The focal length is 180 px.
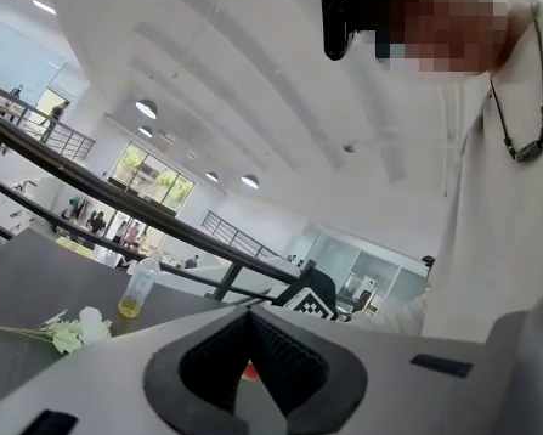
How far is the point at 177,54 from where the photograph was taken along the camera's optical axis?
2.764 meters

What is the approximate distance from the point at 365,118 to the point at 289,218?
3.324m

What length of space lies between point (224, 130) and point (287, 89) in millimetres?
2633

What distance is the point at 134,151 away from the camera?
5.360m

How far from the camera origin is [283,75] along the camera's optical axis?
2801 mm

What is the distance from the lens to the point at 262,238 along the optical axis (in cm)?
561.8

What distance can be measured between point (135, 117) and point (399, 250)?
8104 millimetres

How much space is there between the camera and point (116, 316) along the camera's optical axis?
36.4cm

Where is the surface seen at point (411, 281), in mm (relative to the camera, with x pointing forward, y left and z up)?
(3882, -3434, -1538)

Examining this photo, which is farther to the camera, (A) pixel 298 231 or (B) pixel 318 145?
(A) pixel 298 231

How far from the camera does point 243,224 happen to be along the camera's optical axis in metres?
6.355

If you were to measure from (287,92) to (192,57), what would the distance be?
2118 mm

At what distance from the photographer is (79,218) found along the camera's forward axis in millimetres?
4329

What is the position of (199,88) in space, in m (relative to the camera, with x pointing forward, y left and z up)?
(3.602, 1.626, 3.090)

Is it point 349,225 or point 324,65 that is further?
point 349,225

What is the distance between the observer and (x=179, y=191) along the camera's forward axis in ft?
22.095

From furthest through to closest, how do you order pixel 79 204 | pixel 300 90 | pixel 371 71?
pixel 79 204 → pixel 300 90 → pixel 371 71

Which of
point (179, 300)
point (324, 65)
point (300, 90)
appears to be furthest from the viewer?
point (300, 90)

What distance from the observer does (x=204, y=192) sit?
23.499 ft

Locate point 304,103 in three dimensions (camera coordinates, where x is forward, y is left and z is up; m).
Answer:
(3.229, -0.674, 2.190)

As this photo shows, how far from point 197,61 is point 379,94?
11.345ft

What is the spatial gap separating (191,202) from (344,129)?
6023 mm

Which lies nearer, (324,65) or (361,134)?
(324,65)
